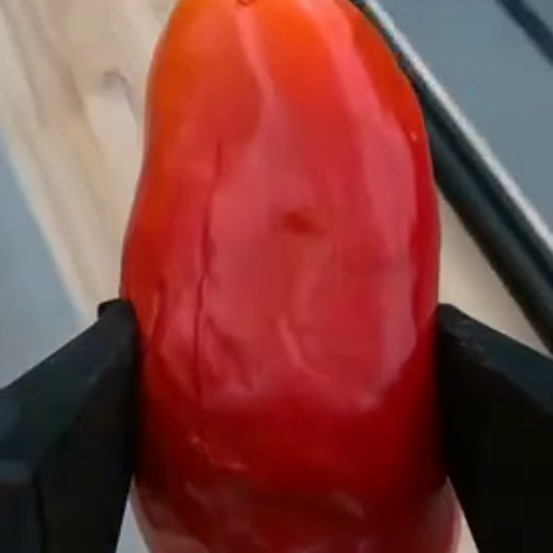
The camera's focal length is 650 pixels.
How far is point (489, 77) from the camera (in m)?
1.530
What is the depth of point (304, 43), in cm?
9.6
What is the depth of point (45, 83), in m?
0.367
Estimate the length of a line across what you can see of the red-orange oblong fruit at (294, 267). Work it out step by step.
Physical size ≈ 4.9 cm
Edges: (120, 280), (439, 258)
Apparent size = √((439 - 120)² + (280 - 258)²) = 320 px
